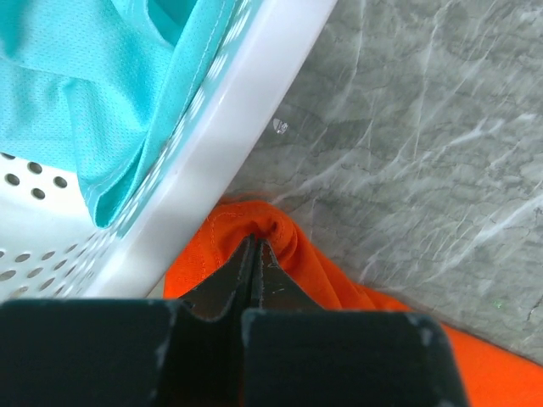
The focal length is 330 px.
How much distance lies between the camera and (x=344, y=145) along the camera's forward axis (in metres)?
0.16

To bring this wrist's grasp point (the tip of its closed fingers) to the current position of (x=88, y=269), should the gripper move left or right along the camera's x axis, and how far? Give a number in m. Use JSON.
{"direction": "left", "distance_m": 0.049}

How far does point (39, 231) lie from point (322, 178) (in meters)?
0.14

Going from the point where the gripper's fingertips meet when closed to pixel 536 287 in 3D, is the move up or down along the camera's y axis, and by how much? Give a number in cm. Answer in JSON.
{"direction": "down", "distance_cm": 3.0}

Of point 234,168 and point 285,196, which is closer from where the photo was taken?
point 234,168

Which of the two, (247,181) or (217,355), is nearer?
(217,355)

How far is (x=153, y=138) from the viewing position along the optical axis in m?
0.12

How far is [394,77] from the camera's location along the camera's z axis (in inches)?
5.88

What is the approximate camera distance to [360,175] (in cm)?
16.3

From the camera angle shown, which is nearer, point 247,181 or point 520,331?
point 247,181

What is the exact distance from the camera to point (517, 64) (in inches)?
5.93

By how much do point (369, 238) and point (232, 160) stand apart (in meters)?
0.12

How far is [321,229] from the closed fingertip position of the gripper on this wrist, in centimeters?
4.0

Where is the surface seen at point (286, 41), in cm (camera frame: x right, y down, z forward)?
(0.3, -3.2, 6.5)

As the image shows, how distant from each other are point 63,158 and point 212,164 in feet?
0.34

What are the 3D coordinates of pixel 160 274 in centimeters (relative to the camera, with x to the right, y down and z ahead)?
(-2.7, 1.7, 8.1)

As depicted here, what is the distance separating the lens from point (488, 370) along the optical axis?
0.20 m

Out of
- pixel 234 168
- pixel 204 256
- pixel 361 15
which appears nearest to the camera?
pixel 234 168

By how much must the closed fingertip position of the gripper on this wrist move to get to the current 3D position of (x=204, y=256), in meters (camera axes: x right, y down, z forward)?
(-0.027, 0.007, 0.014)

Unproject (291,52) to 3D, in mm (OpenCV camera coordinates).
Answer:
(4, -31, 66)

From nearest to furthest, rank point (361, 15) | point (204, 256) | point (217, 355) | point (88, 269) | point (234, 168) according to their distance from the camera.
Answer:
1. point (217, 355)
2. point (234, 168)
3. point (88, 269)
4. point (361, 15)
5. point (204, 256)

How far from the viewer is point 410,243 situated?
177mm

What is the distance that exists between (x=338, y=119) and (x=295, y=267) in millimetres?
73

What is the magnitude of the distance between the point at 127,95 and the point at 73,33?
28mm

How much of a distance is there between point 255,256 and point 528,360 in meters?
0.21

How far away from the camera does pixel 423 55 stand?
0.15 meters

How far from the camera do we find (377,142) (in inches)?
6.24
